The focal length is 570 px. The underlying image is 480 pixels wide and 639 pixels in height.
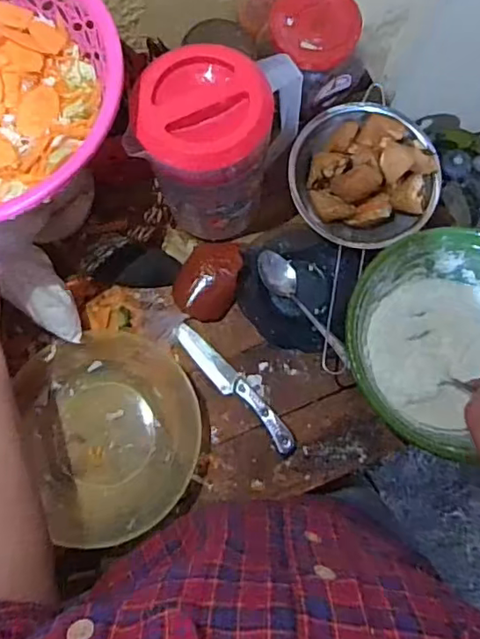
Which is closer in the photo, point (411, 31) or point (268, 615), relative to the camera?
point (268, 615)

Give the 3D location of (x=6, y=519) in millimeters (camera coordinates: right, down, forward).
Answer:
(-178, 151, 447)

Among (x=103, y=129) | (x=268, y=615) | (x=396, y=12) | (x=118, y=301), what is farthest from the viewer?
(x=396, y=12)

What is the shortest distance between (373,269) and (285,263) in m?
0.107

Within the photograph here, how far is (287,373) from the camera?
2.216 feet

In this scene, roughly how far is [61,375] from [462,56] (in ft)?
4.477

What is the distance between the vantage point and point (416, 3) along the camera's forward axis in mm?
877

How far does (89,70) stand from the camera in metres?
0.505

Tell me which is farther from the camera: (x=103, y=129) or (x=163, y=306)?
(x=163, y=306)

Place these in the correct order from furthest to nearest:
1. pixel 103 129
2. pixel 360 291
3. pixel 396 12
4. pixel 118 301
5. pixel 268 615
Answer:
pixel 396 12 > pixel 118 301 > pixel 360 291 > pixel 103 129 > pixel 268 615

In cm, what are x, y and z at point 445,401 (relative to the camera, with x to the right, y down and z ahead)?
(23.1, 9.0, 65.1)

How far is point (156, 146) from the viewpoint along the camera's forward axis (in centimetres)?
49.1

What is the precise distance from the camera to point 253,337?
0.685 metres

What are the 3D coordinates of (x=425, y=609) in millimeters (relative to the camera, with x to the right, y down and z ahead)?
(95, 146, 305)

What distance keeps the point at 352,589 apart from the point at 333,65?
1.821 ft

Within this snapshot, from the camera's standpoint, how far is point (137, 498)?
0.625m

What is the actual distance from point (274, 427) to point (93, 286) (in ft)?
0.912

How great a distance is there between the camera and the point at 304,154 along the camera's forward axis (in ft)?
2.165

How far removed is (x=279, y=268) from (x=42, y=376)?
11.85 inches

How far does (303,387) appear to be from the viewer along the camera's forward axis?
669 mm

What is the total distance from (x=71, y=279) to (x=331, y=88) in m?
0.399

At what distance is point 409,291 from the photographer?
0.676 metres
